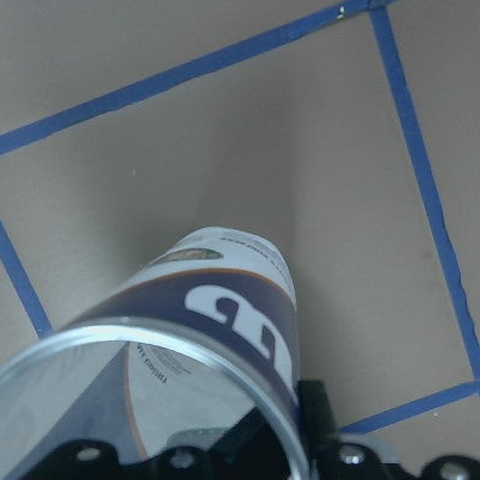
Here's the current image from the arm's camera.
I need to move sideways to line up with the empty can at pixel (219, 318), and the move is 20 millimeters to the left.
